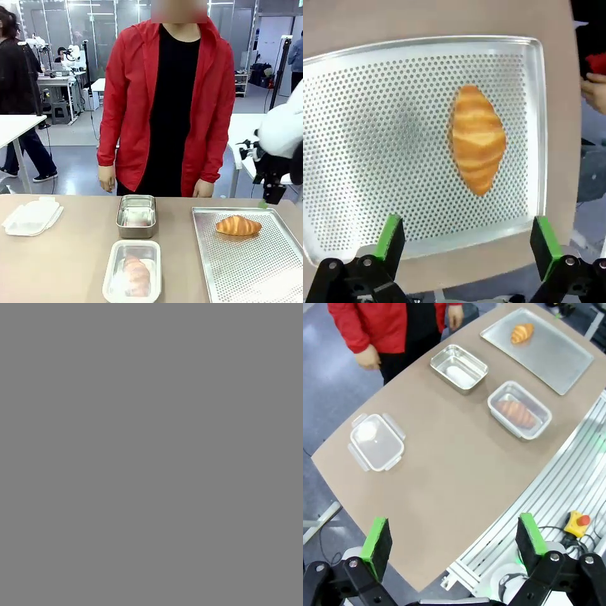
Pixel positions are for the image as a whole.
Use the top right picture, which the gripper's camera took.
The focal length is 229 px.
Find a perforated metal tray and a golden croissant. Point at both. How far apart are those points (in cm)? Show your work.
Perforated metal tray: pixel (360, 126), depth ≈ 27.2 cm
Golden croissant: pixel (478, 139), depth ≈ 26.7 cm
Difference in the image plane ≈ 15.2 cm
Depth difference = 27.2 - 26.7 = 0.5 cm
Straight-line distance = sqrt(difference in the image plane^2 + depth difference^2) = sqrt(15.2^2 + 0.5^2) = 15.2 cm
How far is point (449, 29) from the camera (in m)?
0.27
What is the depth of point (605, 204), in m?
1.68
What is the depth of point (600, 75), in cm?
43.3
